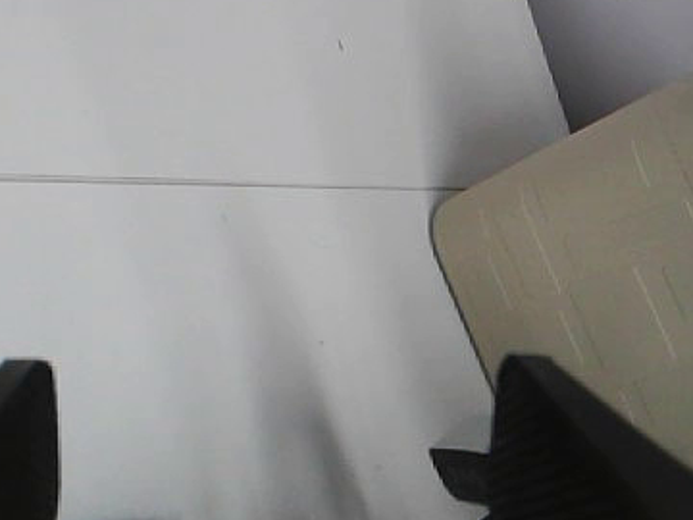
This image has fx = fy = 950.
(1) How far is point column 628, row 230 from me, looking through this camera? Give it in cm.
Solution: 50.7 centimeters
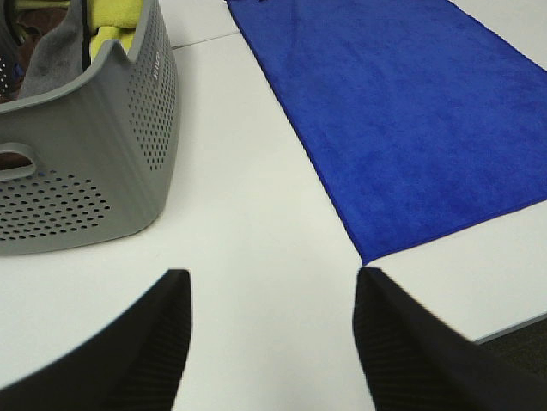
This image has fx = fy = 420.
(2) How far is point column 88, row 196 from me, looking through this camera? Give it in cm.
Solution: 39.1 centimeters
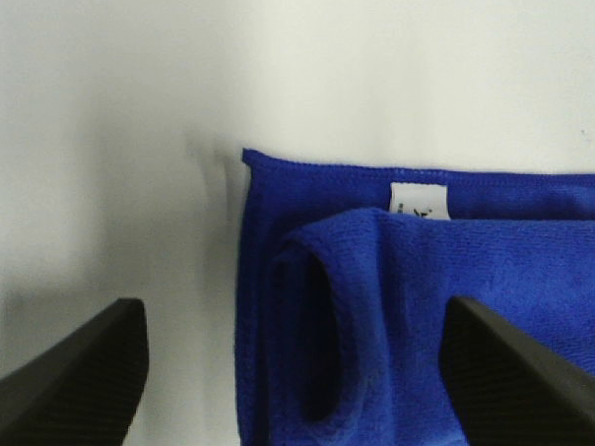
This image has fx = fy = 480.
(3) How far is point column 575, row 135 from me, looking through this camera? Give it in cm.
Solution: 21.3 centimeters
